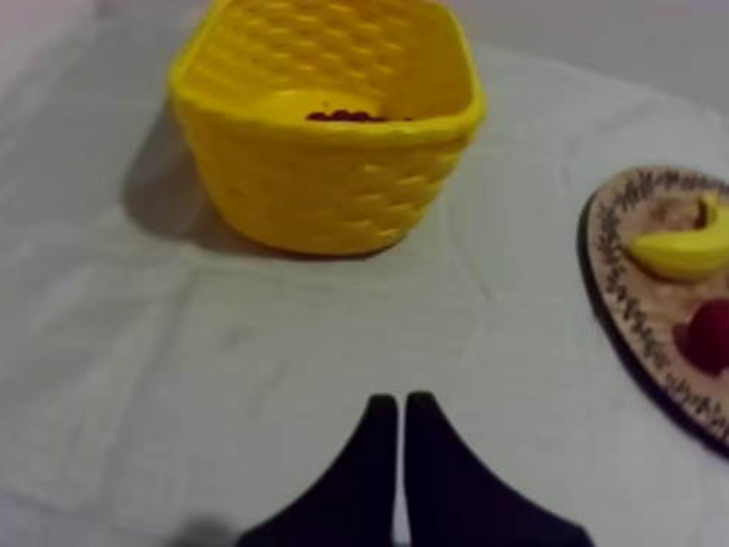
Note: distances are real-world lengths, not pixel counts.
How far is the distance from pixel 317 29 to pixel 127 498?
1.304ft

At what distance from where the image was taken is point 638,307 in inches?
14.22

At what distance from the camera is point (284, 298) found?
344 mm

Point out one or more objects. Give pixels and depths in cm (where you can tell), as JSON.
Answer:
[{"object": "yellow basket", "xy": [335, 189], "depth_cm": 31.1}, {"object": "small red fruit", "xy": [719, 333], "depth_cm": 31.4}, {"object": "grapes", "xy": [342, 115]}]

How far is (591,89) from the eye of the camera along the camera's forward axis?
0.61m

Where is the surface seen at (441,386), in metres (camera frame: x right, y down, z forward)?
(0.044, 0.064, 0.315)

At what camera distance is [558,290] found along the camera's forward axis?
1.229 feet

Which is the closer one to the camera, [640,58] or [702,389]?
[702,389]

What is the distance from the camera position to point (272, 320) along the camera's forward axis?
332mm

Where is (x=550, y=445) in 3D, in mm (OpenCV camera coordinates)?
(103, 96, 291)

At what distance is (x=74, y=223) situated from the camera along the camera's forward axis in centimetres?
36.6

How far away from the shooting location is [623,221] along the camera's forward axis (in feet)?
1.38

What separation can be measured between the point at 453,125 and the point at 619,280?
0.18 metres

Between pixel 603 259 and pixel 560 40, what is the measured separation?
38.6 centimetres

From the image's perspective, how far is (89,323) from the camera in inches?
12.29

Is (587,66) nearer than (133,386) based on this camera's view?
No

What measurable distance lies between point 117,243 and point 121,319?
0.218ft

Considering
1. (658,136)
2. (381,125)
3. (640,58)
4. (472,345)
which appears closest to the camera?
(381,125)
